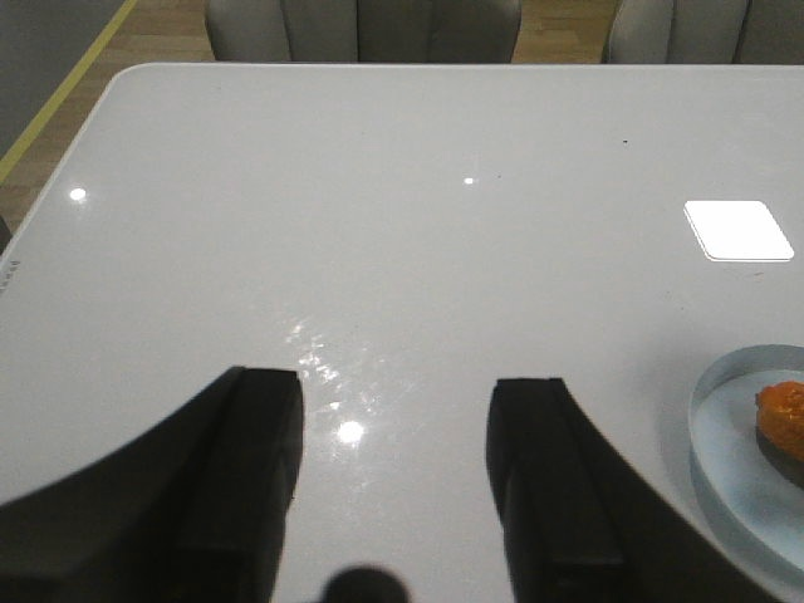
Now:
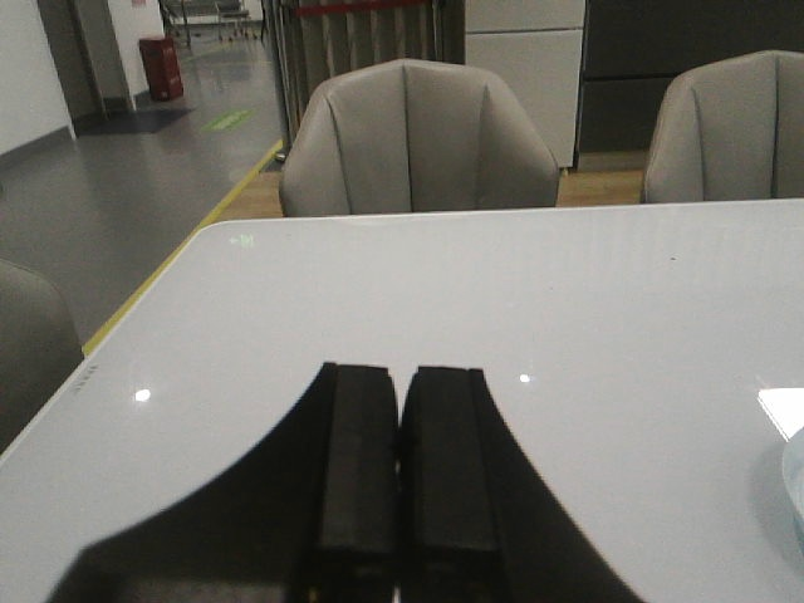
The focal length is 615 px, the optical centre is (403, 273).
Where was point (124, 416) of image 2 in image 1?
[55, 324]
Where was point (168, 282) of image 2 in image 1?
[86, 147]
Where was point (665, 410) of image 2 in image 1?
[593, 328]
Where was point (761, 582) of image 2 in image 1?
hidden
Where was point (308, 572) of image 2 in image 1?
on the gripper
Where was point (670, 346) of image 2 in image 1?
[607, 253]
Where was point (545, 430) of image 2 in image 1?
[480, 349]
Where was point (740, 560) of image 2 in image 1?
hidden
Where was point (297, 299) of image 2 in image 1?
[231, 179]
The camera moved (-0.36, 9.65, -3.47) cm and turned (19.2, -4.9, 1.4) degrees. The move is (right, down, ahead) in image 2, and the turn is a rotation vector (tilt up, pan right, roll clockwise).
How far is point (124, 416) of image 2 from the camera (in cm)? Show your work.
Match in image 1: (55, 324)
Lens distortion: small
With the camera's turn undone = (55, 324) rotated by (-19.2, 4.9, -1.4) degrees = (98, 547)
Shift in y = 547 − 416 = 131 px
Pixels from centre = 547 − 273 = 274 px
Depth = (focal length × move down − pixels from centre × move ahead) ÷ shift = (615 × 9.65 − 274 × (-3.47)) ÷ 131 = (5934.75 − (-950.78)) ÷ 131 = 6885.53 ÷ 131 = 52.6 cm
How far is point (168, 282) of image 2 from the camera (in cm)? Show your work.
Match in image 1: (86, 147)
Lens distortion: small
With the camera's turn undone = (86, 147) rotated by (-19.2, 4.9, -1.4) degrees = (152, 363)
Shift in y = 363 − 282 = 81 px
Pixels from centre = 363 − 273 = 90 px
Depth = (focal length × move down − pixels from centre × move ahead) ÷ shift = (615 × 9.65 − 90 × (-3.47)) ÷ 81 = (5934.75 − (-312.3)) ÷ 81 = 6247.05 ÷ 81 = 77.1 cm
